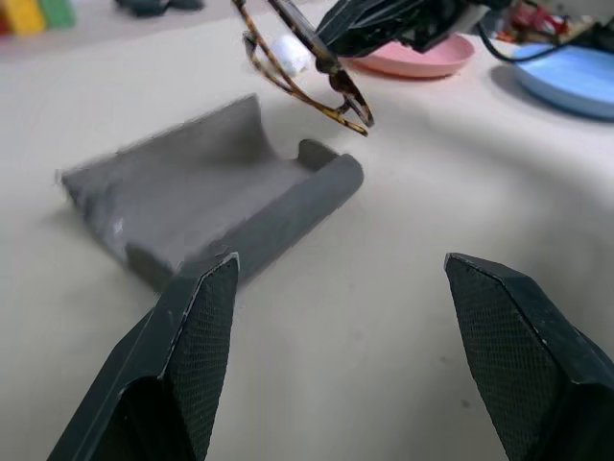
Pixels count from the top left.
distance from camera to the case at column 210, row 193?
=> about 258 mm
Pick the nearer of pixel column 425, row 120 and pixel column 129, row 292.
=> pixel column 129, row 292
please estimate depth for pixel column 292, row 372
=> about 171 mm
